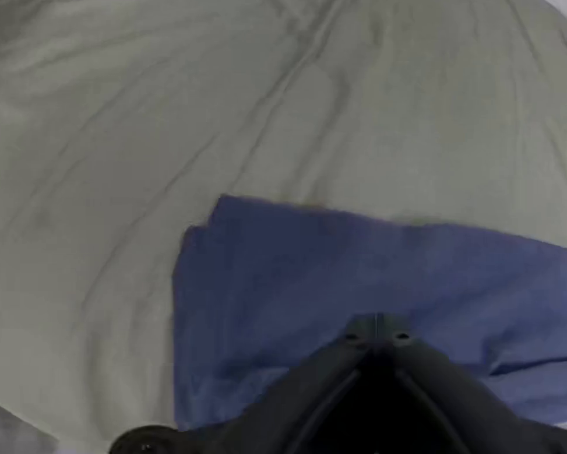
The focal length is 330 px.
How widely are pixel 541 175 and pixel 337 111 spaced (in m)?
0.256

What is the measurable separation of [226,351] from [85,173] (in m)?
0.154

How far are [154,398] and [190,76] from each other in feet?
0.792

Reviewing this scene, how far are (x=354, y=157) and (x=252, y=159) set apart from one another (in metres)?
0.083

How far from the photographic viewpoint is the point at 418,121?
29.1 centimetres

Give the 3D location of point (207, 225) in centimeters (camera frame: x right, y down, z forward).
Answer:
(-5.0, 0.0, 21.8)

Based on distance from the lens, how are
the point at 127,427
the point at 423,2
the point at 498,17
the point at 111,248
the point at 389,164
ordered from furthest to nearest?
the point at 498,17 → the point at 423,2 → the point at 389,164 → the point at 111,248 → the point at 127,427

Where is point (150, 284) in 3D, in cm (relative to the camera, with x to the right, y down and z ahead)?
(-8.3, 3.6, 19.8)

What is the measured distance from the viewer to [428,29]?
0.370 metres

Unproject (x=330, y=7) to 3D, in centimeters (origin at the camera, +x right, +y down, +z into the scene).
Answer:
(4.4, -26.5, 34.1)

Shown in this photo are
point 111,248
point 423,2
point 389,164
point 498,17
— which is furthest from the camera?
point 498,17

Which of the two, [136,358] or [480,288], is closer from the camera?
[136,358]

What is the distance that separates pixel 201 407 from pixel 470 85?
16.61 inches

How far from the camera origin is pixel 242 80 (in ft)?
0.890

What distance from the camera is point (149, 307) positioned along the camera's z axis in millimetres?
193

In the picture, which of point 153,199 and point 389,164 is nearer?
point 153,199

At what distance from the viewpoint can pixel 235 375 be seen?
0.599ft

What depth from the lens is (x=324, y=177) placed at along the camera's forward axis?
24.7 centimetres

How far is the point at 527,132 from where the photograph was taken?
1.065ft

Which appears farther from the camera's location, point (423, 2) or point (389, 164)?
point (423, 2)

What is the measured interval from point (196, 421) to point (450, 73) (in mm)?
424

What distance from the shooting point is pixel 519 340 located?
0.213m

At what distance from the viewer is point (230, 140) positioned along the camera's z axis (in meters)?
0.246
